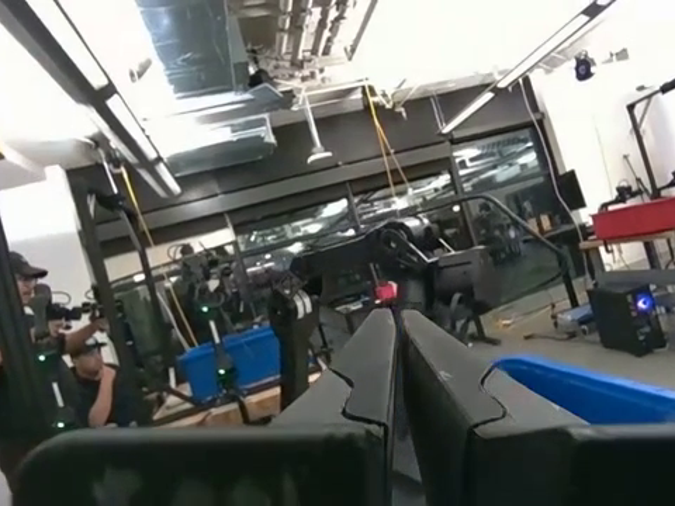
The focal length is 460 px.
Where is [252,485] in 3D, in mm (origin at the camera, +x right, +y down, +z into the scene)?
(-7, 18, 36)

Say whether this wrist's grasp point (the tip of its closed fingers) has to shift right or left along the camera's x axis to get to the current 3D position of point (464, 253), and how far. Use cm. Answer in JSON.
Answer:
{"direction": "right", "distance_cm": 13.9}

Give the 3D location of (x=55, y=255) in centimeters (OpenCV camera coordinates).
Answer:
(-225.8, 1.6, 379.2)

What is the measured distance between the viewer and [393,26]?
338.4cm

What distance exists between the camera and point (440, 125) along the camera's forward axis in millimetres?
5007

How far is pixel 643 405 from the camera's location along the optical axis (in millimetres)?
436

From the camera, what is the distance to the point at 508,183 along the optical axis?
5.047 m

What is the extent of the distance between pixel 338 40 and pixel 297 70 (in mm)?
445

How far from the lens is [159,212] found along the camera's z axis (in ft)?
15.456

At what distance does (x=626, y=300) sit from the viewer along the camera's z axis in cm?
323.7

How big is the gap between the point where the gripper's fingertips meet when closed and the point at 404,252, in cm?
48.1

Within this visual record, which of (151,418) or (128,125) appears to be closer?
(151,418)

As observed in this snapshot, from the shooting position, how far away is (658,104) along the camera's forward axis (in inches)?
136.21

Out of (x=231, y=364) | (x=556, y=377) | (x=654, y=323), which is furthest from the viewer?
(x=654, y=323)

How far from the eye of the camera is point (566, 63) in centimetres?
480.2

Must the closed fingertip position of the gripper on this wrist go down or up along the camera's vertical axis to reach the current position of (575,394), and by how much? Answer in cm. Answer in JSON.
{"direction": "down", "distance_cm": 15.2}

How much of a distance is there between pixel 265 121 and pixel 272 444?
438.8 centimetres

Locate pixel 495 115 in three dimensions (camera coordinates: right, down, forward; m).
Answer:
(1.794, -1.551, 5.067)

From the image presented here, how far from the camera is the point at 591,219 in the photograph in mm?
3383

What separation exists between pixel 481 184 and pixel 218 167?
283.6 cm

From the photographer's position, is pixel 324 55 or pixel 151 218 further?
pixel 151 218

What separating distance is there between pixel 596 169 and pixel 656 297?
188.3 cm

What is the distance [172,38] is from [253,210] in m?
2.506

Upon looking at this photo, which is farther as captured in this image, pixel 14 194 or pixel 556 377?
pixel 14 194

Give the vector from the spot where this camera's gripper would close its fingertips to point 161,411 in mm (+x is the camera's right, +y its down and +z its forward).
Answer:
(-761, 652, 1875)

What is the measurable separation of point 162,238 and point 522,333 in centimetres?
378.0

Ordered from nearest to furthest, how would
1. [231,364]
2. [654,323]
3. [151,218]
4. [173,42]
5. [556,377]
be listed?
1. [556,377]
2. [231,364]
3. [173,42]
4. [654,323]
5. [151,218]
